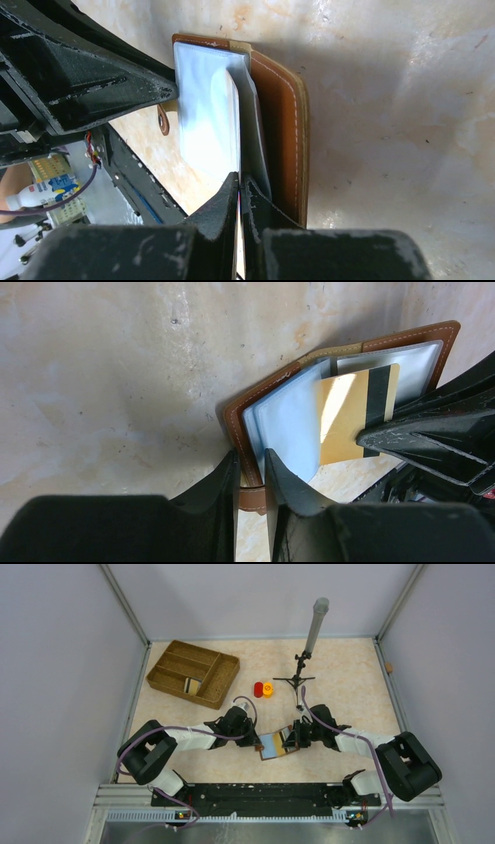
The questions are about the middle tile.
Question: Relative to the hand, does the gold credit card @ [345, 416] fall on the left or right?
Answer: Right

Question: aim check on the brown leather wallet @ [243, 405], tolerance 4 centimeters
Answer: Yes

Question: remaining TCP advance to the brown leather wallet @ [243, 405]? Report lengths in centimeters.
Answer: 1.4 centimeters

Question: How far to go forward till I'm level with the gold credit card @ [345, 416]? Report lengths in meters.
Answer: 0.036 meters

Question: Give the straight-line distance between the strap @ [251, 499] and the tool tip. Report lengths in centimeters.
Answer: 3.6 centimeters

